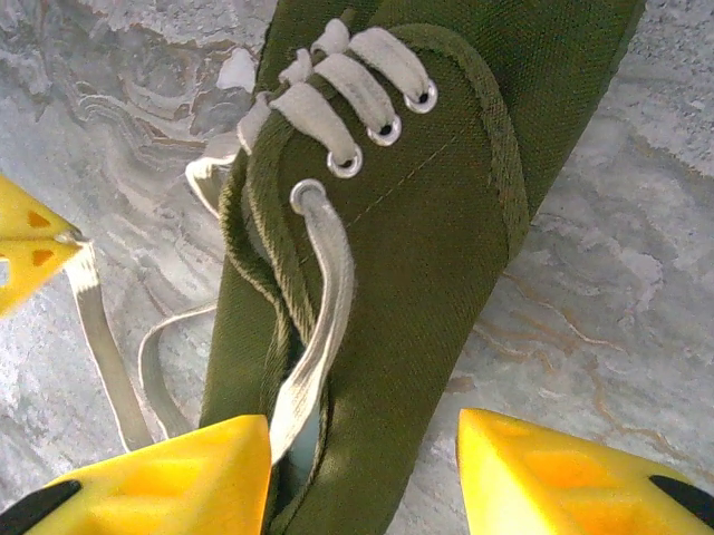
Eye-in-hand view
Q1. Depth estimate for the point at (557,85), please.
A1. Approximately 0.101 metres

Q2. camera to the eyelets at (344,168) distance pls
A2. Approximately 0.098 metres

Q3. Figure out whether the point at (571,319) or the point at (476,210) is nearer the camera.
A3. The point at (476,210)

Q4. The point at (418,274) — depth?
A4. Approximately 0.103 metres

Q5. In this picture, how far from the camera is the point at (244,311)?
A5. Approximately 0.137 metres

